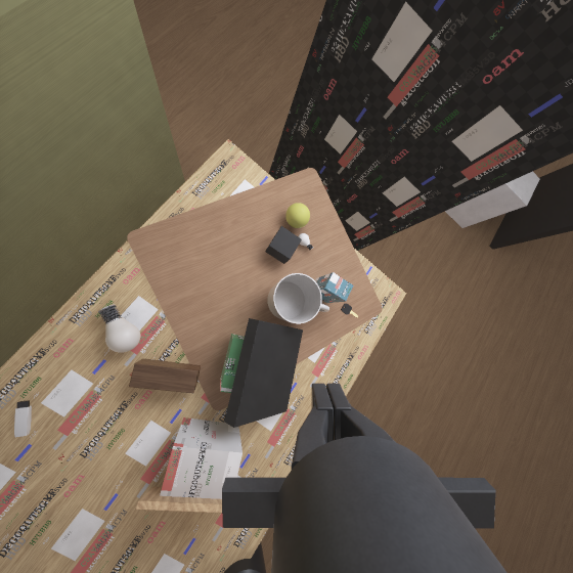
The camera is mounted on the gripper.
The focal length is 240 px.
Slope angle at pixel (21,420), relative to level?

2°.

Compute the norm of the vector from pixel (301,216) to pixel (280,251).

8 centimetres.

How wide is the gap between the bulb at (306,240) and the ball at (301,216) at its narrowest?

1 centimetre.

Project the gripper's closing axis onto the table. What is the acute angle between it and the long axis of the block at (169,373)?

10°.

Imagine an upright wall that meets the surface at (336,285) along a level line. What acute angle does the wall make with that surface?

90°.

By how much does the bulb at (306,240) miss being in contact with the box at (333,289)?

6 centimetres.

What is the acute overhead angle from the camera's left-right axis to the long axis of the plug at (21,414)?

87°.

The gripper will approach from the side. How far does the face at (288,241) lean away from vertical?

90°.

